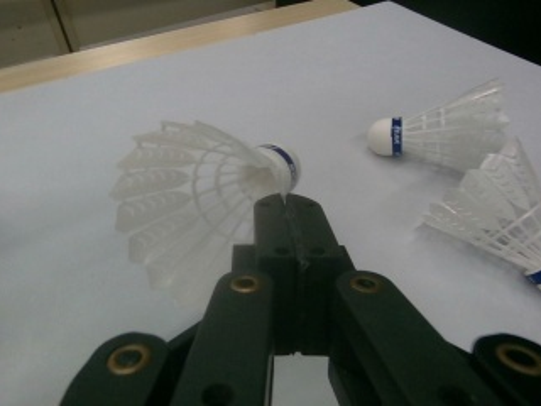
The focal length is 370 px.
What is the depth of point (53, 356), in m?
0.168
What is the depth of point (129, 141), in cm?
27.7
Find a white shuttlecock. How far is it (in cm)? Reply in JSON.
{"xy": [448, 136], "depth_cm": 22.7}
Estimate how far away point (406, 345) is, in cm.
5.5
